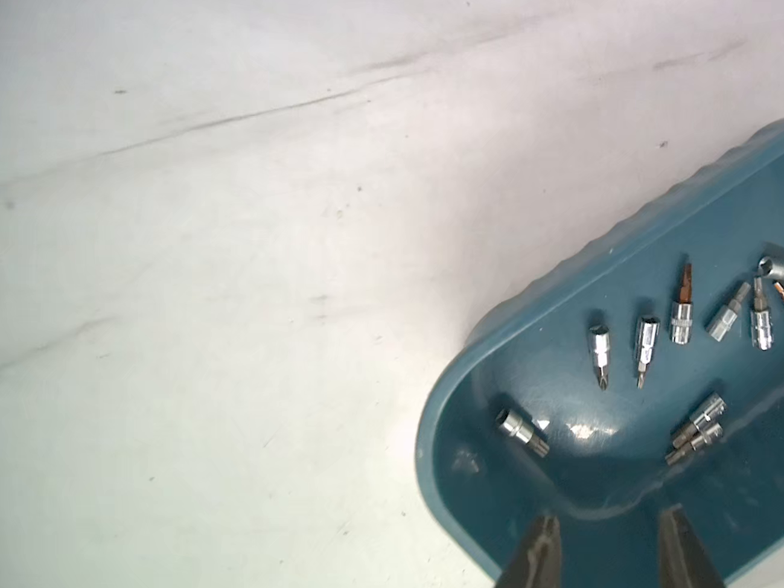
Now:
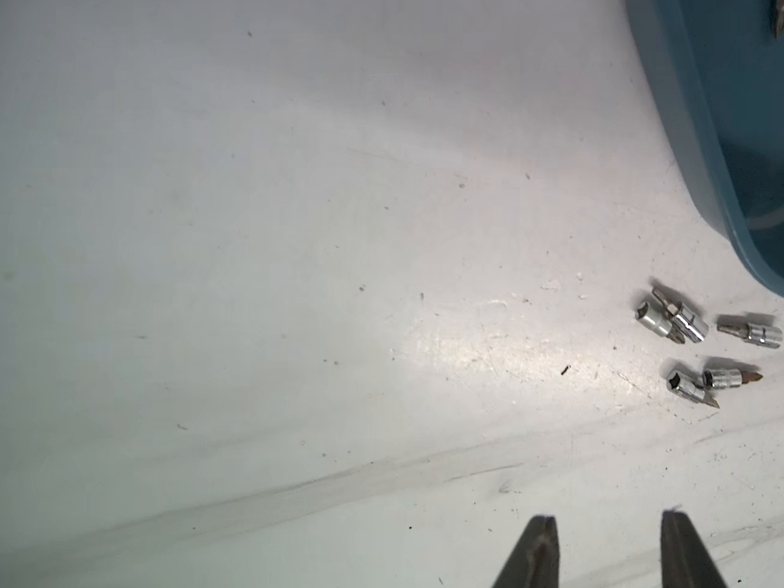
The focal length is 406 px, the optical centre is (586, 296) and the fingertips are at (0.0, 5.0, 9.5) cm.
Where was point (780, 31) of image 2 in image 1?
[601, 388]
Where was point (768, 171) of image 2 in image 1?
[618, 465]
